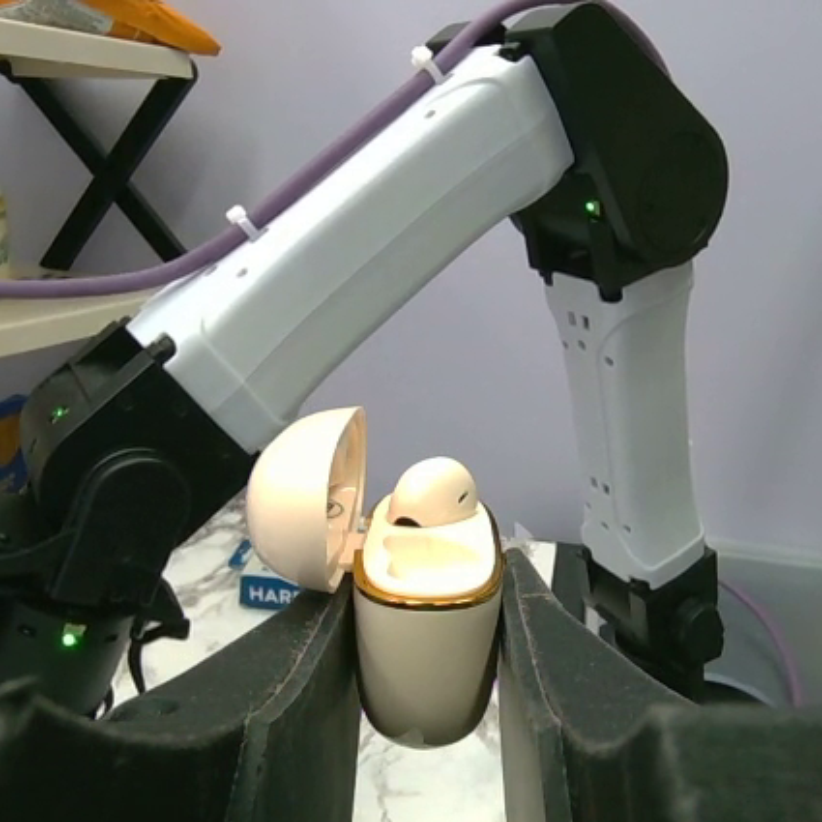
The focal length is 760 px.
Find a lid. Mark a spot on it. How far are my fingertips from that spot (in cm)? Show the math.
Where the fingertips would meet: pixel (433, 569), depth ≈ 14.9 cm
Lid: pixel (308, 482), depth ≈ 10.9 cm
Ahead = object depth - fingertip depth = 10.9 - 14.9 = -4.0 cm
Right of the fingertips ≈ -1.6 cm
Down from the fingertips ≈ -1.7 cm
Straight-line distance = √(ahead² + right² + down²) = √((-4.0)² + (-1.6)² + (-1.7)²) = 4.6 cm
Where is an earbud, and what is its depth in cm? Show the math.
Position in the image: (436, 492)
Edge pixels: (393, 493), (474, 493)
Span in the image = 474 - 393 = 81 px
Actual span ≈ 1.4 cm
Distance = focal length × actual span / span in the image = 760 × 1.4 / 81 = 13.1 cm
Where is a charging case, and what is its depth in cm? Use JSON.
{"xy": [428, 585], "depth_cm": 11.0}
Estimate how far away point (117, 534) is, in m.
0.250
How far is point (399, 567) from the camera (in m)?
0.113
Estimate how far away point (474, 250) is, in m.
0.751
